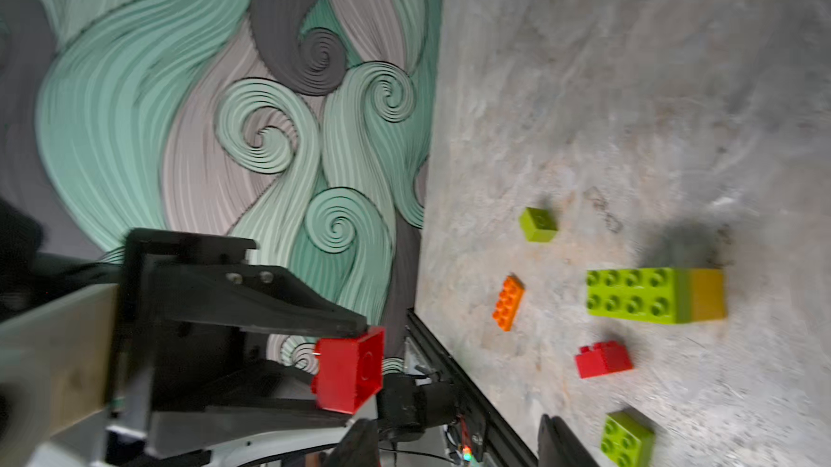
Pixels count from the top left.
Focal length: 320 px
**Question:** distance from fingertips to the small lime green brick at (538,225) in cm? Round it.
**Answer:** 27 centimetres.

